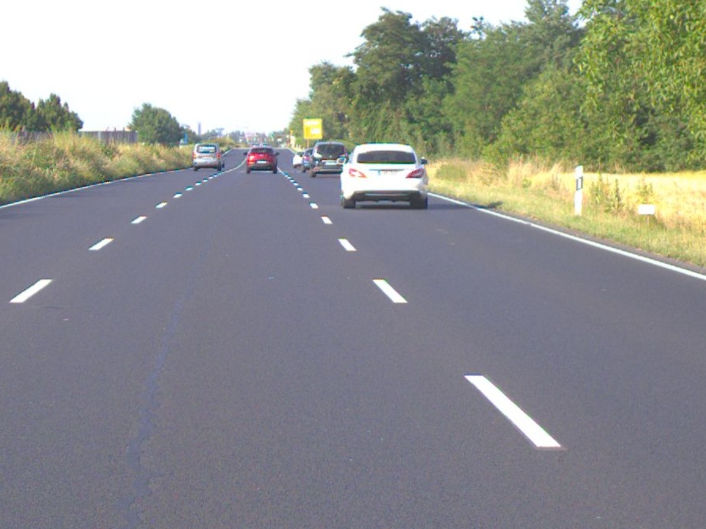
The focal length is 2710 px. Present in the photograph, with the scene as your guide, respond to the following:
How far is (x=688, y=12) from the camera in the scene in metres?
41.1

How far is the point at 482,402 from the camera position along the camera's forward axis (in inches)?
606

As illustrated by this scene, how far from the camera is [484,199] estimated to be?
212 feet

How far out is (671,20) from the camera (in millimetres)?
40829
